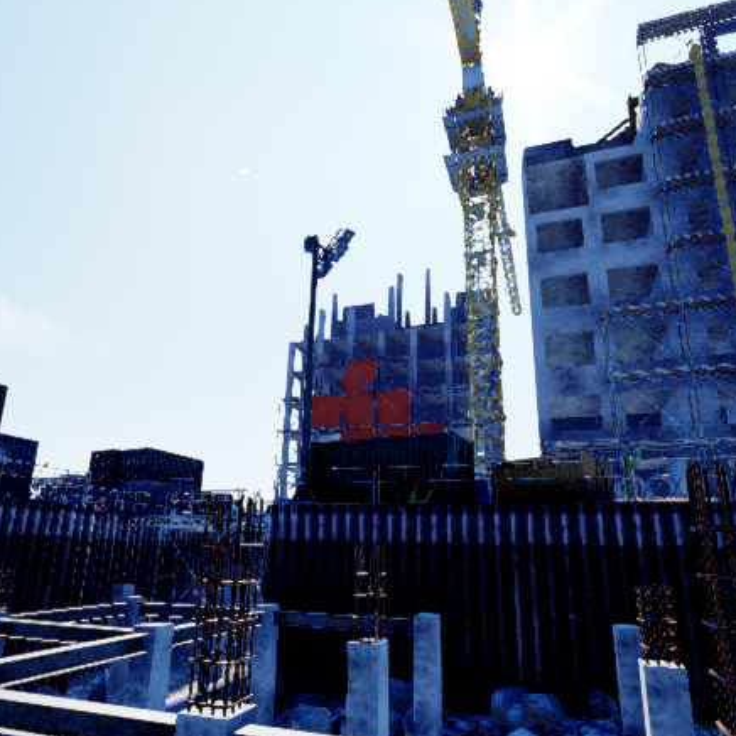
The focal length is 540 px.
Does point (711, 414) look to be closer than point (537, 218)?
Yes

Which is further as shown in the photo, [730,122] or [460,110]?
[460,110]

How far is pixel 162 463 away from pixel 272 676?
26.9 m

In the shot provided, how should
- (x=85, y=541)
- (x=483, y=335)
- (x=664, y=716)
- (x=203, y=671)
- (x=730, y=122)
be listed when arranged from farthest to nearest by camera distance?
(x=483, y=335) > (x=730, y=122) > (x=85, y=541) > (x=664, y=716) > (x=203, y=671)

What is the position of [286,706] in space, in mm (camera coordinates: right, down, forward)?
(-2564, 10672, 16408)

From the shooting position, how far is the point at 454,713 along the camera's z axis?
15.4 meters

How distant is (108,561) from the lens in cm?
2720

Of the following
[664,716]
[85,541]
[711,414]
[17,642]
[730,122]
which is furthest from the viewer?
[730,122]

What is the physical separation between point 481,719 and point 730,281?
95.3ft

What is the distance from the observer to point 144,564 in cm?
2946

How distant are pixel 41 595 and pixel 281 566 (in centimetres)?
905

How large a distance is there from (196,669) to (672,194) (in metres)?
38.4

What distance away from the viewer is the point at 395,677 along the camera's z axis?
53.6 feet

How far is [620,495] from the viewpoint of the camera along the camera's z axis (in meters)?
26.4

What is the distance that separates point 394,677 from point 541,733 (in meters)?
4.60

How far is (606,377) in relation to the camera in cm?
3224

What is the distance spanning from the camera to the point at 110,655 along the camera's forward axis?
1039cm

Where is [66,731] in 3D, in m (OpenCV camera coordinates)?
(-3.51, 4.25, 6.06)

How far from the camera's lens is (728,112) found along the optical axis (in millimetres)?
33524

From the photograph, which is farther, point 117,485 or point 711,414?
point 117,485

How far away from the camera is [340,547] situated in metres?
18.2

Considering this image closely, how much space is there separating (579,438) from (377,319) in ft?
138

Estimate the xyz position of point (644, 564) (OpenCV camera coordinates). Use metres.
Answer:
(7.85, 5.62, 15.08)
